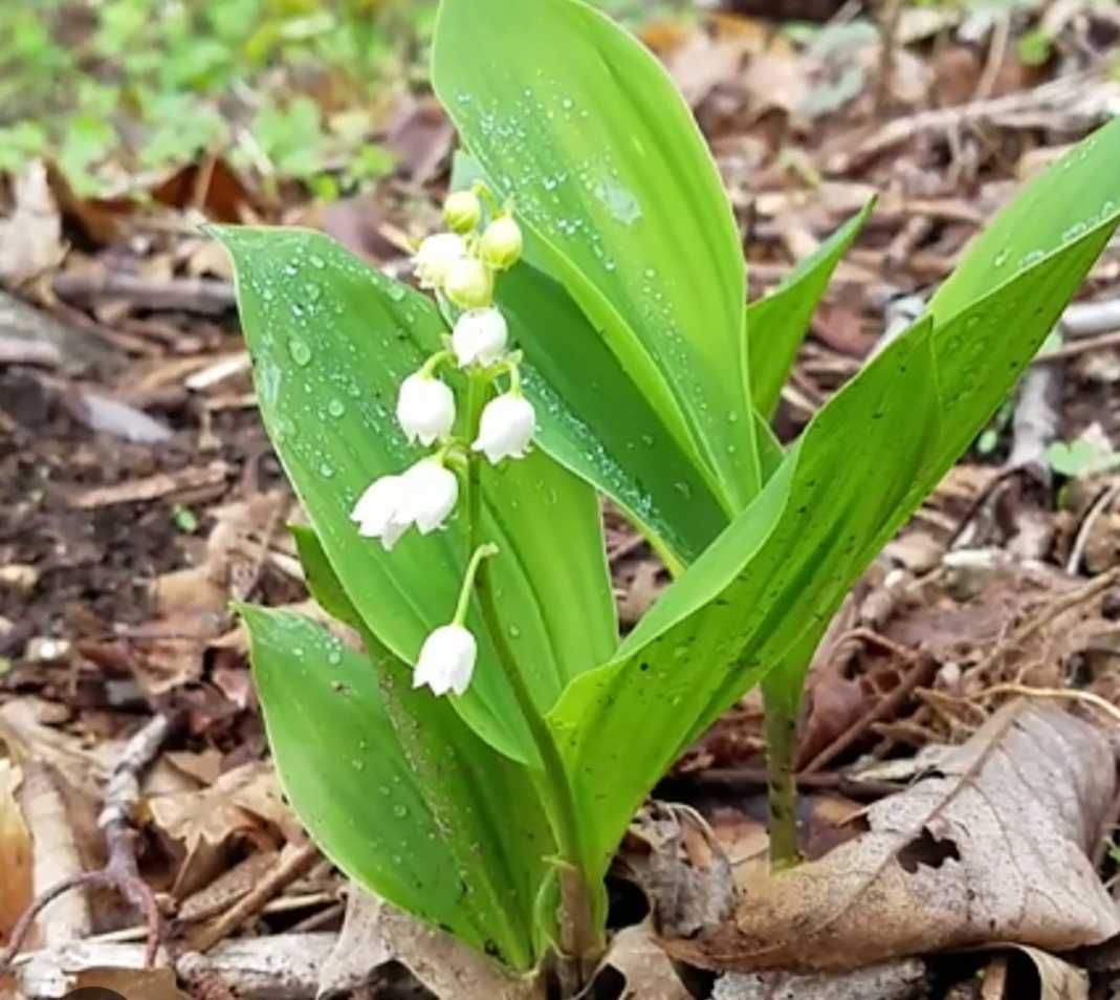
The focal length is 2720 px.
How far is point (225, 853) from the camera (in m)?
0.42
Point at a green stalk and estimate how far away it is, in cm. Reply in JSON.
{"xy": [555, 774], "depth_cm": 33.2}
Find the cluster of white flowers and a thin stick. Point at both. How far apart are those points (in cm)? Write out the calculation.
Cluster of white flowers: pixel (436, 410), depth ~ 30.5 cm
Thin stick: pixel (257, 896), depth ~ 39.8 cm
Difference across the image ~ 7.4 cm
Depth difference = 39.8 - 30.5 = 9.3 cm
Straight-line distance = sqrt(difference across the image**2 + depth difference**2) = sqrt(7.4**2 + 9.3**2) = 11.9 cm
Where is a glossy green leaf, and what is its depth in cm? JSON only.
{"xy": [747, 591], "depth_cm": 31.3}
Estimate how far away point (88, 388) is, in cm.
58.0
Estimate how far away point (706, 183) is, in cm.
36.1
